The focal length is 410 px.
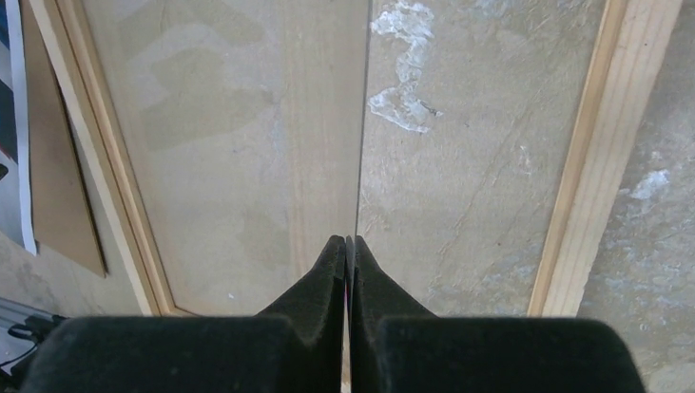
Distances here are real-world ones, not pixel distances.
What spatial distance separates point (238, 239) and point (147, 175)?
89 millimetres

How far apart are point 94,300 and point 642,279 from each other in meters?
0.52

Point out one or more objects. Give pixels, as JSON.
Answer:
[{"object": "clear pane", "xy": [224, 107]}]

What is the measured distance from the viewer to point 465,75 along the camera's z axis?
0.601ft

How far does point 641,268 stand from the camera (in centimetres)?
18.7

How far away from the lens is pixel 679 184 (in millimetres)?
165

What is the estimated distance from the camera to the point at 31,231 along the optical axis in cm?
44.9

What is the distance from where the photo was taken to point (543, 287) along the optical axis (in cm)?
20.6

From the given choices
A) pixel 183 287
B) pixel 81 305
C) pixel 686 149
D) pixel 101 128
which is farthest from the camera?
pixel 81 305

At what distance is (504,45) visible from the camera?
17.1cm

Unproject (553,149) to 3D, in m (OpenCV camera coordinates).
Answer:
(0.091, -0.021, 0.180)

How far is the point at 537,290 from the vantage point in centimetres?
21.0

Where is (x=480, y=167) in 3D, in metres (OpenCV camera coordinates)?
(0.064, -0.014, 0.199)

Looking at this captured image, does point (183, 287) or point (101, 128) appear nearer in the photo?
point (101, 128)

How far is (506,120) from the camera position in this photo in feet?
0.60

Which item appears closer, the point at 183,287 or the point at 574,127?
the point at 574,127

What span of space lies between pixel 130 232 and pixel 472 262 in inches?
10.81

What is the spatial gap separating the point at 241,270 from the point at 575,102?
0.25 m
